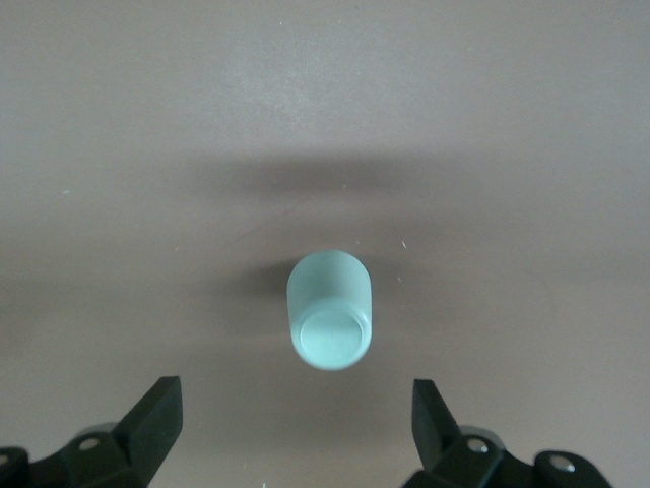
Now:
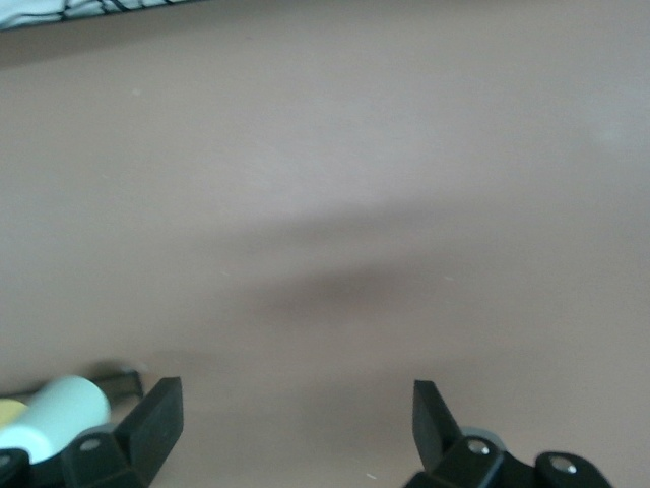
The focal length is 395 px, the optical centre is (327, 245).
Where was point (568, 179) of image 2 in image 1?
[612, 122]
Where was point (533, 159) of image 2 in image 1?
[568, 80]
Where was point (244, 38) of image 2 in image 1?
out of view
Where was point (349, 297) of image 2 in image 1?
[255, 254]
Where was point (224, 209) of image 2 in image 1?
[64, 88]
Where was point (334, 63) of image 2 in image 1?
out of view
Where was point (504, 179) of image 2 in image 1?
[516, 106]
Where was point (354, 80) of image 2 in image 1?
out of view
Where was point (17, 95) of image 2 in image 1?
out of view
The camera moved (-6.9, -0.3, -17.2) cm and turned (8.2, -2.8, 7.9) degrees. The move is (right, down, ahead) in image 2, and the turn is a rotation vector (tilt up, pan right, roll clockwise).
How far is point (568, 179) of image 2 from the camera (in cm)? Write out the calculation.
Match in image 1: (612, 122)
Lens distortion: small
Without the rotation = (612, 122) rotated by (-8.2, 2.8, -7.9) degrees = (614, 140)
Parallax in x = 614 - 568 = 46 px
Pixels from centre = 614 - 327 = 287 px
Depth = (focal length * move right - pixels from centre * move ahead) / parallax = (395 * (-6.9) - 287 * (-17.2)) / 46 = (-2725.5 - (-4936.4)) / 46 = 2210.9 / 46 = 48.1 cm
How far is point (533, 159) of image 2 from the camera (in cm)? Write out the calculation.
Match in image 1: (568, 80)
Lens distortion: small
Without the rotation = (568, 80) rotated by (-8.2, 2.8, -7.9) degrees = (560, 108)
Parallax in y = 108 - 159 = -51 px
Pixels from centre = 108 - 245 = -137 px
Depth = (focal length * move down - pixels from centre * move ahead) / parallax = (395 * (-0.3) - (-137) * (-17.2)) / (-51) = (-118.5 - 2356.4) / (-51) = -2474.9 / (-51) = 48.5 cm
